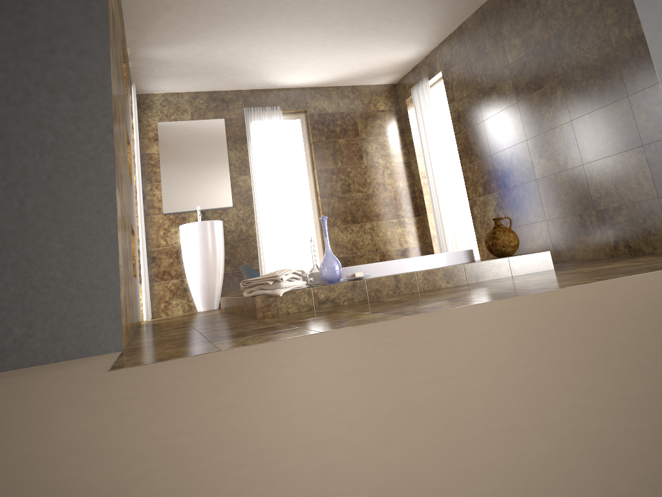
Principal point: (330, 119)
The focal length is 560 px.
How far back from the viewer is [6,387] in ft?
5.41

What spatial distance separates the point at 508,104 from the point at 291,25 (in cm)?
217

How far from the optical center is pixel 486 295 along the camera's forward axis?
2.40 metres

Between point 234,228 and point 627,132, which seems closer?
point 627,132

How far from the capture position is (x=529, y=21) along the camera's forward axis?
15.9 feet

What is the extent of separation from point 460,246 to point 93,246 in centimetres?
448

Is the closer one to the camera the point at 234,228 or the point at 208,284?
the point at 208,284

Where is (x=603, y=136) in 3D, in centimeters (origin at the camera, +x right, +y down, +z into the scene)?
(201, 13, 413)

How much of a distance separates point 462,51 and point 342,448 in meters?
5.56

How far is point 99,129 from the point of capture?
2.57m

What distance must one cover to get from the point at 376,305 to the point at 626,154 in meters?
2.27

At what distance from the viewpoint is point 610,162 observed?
13.4 ft

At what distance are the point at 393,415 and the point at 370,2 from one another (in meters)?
4.64

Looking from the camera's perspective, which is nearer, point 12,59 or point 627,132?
point 12,59

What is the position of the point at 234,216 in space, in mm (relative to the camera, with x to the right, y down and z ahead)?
(-1100, 1106, 6403)

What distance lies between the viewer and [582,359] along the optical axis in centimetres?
88

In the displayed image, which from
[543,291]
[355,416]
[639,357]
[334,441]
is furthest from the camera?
[543,291]

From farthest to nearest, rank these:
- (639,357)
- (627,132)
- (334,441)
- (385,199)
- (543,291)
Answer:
(385,199), (627,132), (543,291), (639,357), (334,441)

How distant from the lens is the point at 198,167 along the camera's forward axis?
6.44m

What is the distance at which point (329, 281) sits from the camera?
3324 millimetres

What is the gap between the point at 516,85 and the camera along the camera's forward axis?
199 inches

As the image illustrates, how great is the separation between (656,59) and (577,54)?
680 mm

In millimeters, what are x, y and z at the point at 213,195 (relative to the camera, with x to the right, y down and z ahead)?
(-1351, 868, 6396)
